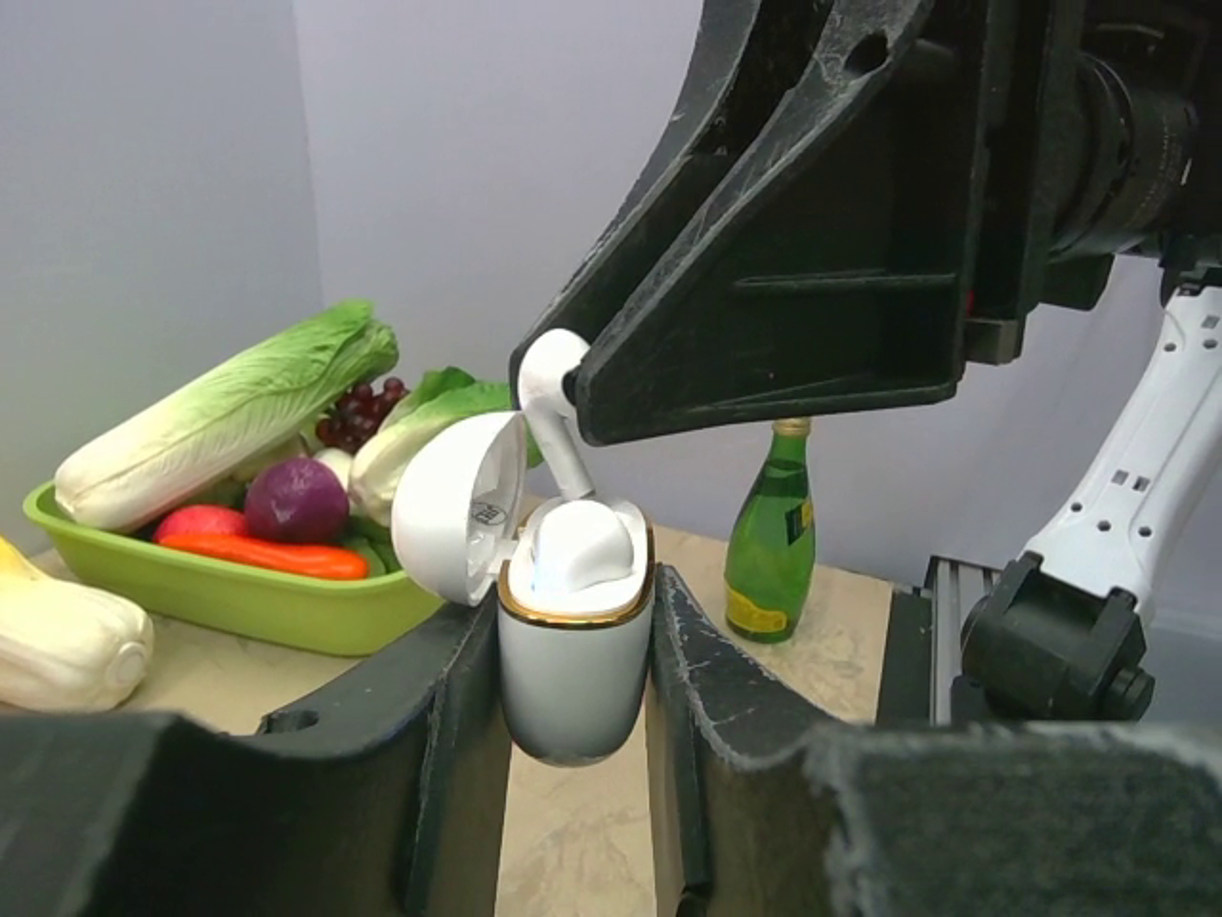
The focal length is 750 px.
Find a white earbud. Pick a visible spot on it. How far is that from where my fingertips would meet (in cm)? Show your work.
Where the fingertips would meet: pixel (581, 587), depth ≈ 14.8 cm
White earbud: pixel (558, 352), depth ≈ 13.0 cm
Forward = object depth - fingertip depth = 13.0 - 14.8 = -1.8 cm
Right of the fingertips ≈ -0.3 cm
Down from the fingertips ≈ -4.4 cm
Total distance = √(forward² + right² + down²) = √((-1.8)² + (-0.3)² + (-4.4)²) = 4.8 cm
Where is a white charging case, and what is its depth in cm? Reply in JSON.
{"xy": [575, 650], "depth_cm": 10.0}
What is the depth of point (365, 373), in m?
0.693
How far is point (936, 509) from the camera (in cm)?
71.2
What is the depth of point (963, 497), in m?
0.699
